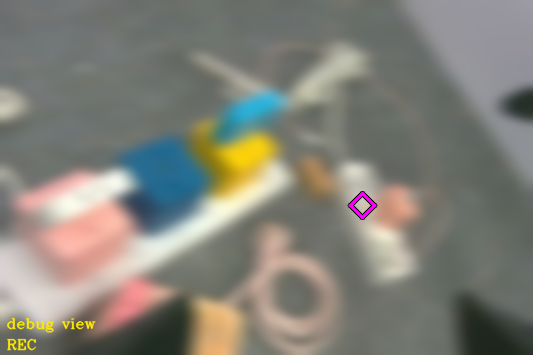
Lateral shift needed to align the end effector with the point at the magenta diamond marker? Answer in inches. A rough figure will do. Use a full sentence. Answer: Compared with the fingertips, the point at the magenta diamond marker sits off to the side by 2in to the right.
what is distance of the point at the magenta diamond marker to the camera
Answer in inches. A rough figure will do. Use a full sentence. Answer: The z-distance from the camera to the point at the magenta diamond marker is 23in.
